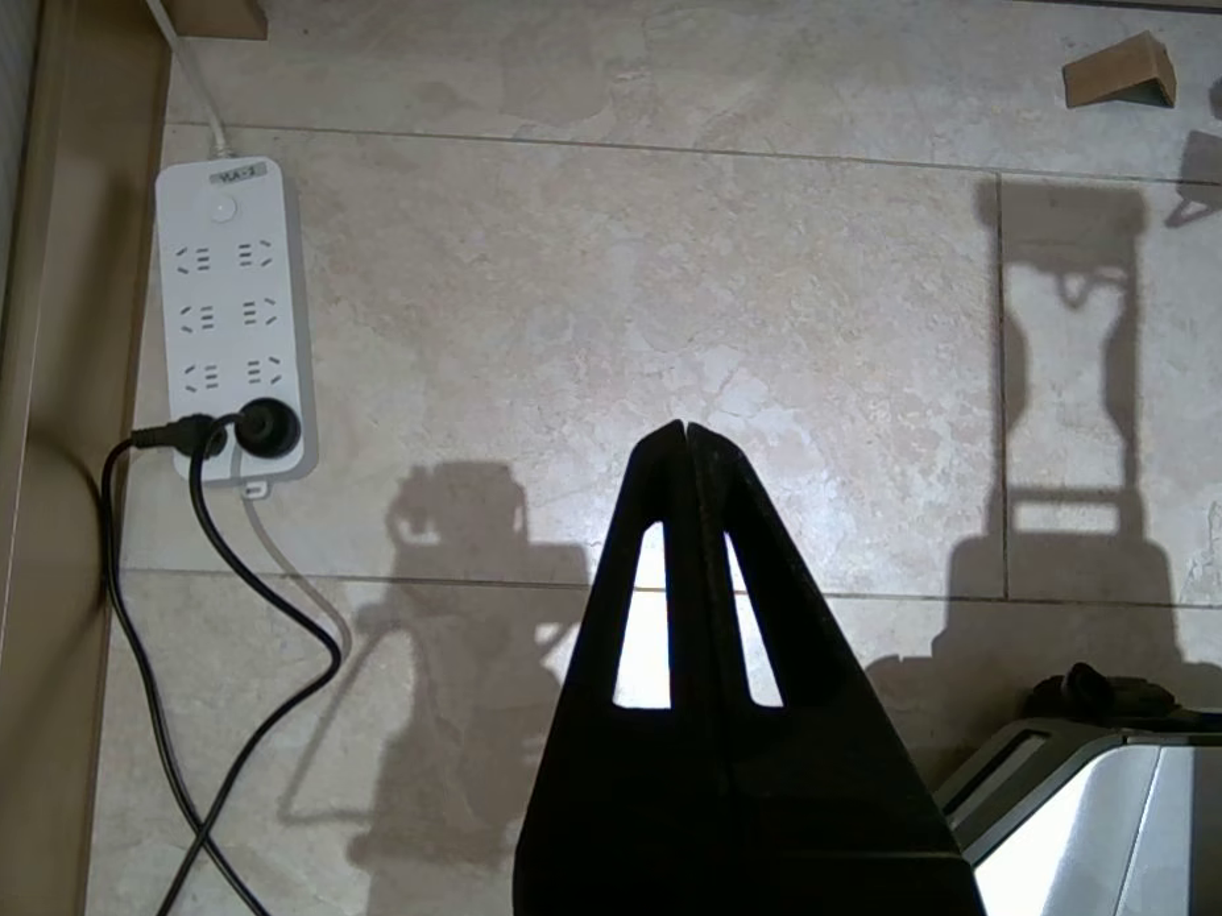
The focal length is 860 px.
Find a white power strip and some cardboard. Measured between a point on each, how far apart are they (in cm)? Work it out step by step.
White power strip: pixel (233, 298), depth ≈ 58.7 cm
Cardboard: pixel (1123, 70), depth ≈ 64.0 cm
Gap in the image plane ≈ 67.2 cm
Depth gap = 64.0 − 58.7 = 5.3 cm
Distance = √(gap in the image plane² + depth gap²) = √(67.2² + 5.3²) = 67.4 cm
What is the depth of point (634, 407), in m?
0.628
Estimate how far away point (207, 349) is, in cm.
58.3
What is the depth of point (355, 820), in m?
0.589
